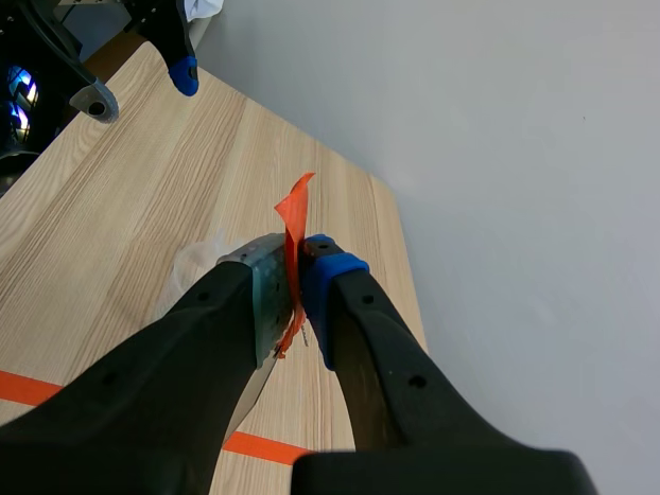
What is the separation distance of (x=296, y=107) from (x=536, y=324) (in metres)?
0.766

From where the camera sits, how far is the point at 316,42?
3.086 feet

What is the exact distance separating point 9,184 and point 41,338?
176 millimetres

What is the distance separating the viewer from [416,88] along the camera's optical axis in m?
0.875

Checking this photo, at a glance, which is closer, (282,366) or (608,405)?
(282,366)

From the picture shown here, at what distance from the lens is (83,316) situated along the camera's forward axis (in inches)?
15.29

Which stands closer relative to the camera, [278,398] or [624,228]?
[278,398]

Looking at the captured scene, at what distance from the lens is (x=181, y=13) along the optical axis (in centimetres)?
35.1

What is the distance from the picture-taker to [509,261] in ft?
2.993

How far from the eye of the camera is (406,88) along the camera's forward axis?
34.84 inches

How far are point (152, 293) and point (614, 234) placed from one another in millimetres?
827

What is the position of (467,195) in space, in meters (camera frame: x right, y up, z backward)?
(0.303, 0.115, -0.909)

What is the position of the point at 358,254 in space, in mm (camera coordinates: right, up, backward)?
(50, -13, -736)

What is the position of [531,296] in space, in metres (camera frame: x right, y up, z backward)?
(0.448, -0.109, -0.915)

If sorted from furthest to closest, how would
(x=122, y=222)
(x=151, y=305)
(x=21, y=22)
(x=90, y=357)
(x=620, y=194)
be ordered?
1. (x=620, y=194)
2. (x=122, y=222)
3. (x=151, y=305)
4. (x=90, y=357)
5. (x=21, y=22)

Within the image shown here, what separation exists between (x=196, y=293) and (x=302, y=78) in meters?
0.992

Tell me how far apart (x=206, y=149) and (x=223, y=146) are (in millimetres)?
41

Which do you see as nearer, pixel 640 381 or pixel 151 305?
pixel 151 305

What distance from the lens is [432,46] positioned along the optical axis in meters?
0.828

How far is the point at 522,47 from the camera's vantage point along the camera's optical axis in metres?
0.756

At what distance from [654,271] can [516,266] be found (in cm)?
25.0

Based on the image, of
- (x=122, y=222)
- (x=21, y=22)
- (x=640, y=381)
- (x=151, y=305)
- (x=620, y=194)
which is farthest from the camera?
(x=640, y=381)

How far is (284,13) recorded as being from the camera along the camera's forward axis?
37.46 inches
